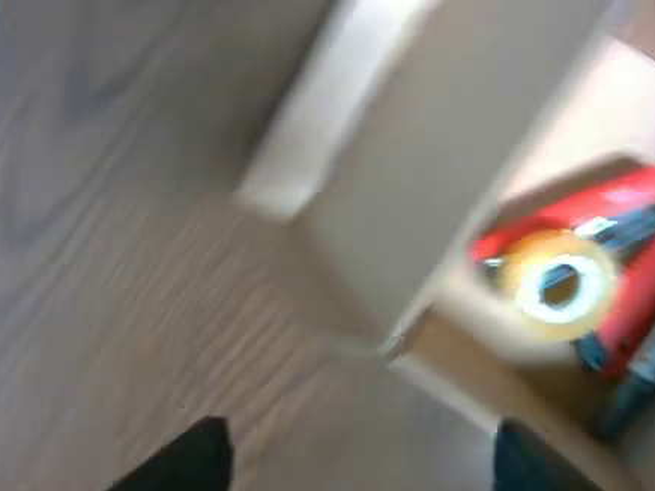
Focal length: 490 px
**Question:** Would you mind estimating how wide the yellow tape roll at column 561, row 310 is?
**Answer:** 5.9 centimeters.

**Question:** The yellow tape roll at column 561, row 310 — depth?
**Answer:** 26.4 centimeters.

